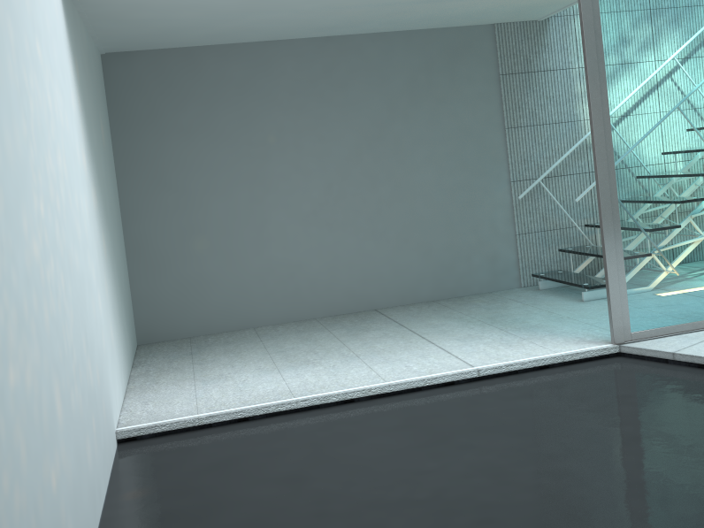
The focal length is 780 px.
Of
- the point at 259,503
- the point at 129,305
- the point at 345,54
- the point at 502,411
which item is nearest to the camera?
the point at 259,503

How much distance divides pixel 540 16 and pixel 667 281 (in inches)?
100

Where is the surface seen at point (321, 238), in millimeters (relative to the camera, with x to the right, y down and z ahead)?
(-220, -186, 5638)

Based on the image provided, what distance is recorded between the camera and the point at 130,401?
156 inches

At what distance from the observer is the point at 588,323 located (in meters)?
4.55

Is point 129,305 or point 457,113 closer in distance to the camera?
point 129,305

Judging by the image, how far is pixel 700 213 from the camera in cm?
405

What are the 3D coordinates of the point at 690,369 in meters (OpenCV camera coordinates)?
(1.55, 0.48, 3.65)

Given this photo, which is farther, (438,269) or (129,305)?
(438,269)

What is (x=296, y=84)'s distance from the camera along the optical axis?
550 cm

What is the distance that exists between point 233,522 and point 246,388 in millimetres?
1413

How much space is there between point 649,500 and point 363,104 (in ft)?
12.5

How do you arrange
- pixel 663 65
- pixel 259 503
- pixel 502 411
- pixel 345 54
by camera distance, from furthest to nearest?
pixel 345 54 > pixel 663 65 > pixel 502 411 > pixel 259 503

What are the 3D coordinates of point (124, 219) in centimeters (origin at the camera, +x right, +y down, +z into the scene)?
(-155, -30, 532)

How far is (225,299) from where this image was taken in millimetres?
5526

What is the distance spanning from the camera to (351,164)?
5638 mm

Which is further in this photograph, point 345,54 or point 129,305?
point 345,54

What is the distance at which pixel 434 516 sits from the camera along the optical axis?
245cm

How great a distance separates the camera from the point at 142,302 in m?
5.40

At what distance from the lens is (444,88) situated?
574 cm

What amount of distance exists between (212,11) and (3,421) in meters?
3.27

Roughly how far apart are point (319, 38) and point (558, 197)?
85.7 inches

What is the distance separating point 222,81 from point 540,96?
7.86 feet
